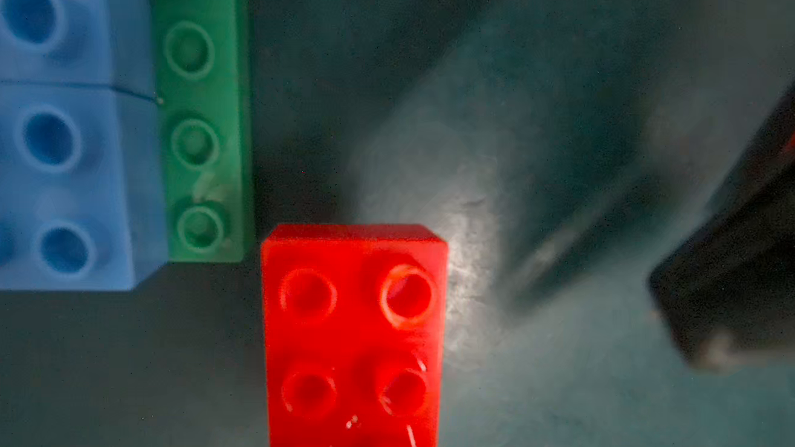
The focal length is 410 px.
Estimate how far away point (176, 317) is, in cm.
11.2
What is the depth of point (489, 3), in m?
0.100
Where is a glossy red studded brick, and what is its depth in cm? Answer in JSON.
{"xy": [350, 363], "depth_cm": 8.2}
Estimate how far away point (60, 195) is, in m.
0.067
